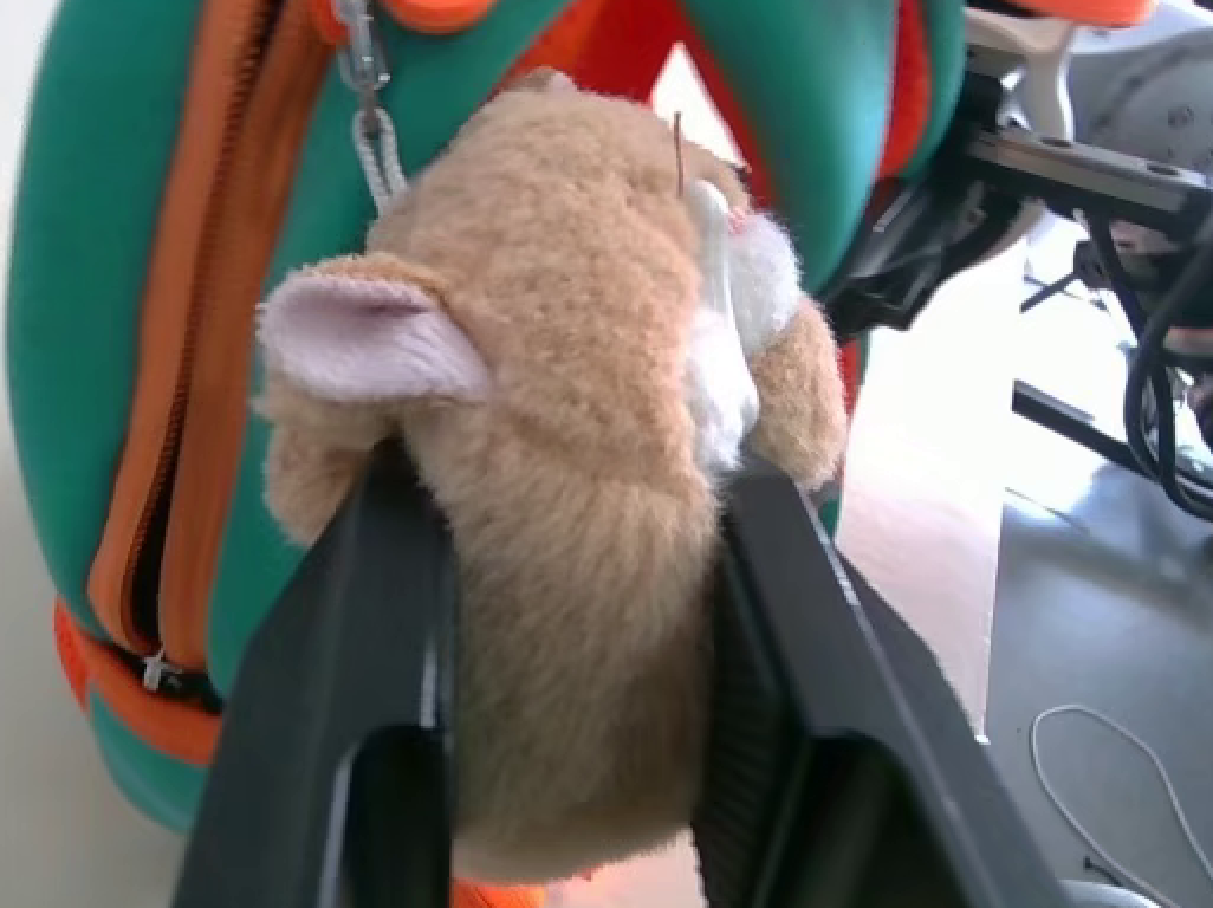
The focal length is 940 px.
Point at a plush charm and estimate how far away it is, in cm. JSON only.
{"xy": [561, 528], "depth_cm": 6.9}
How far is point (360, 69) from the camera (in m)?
0.099
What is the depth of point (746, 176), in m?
0.115
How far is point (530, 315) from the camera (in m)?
0.074
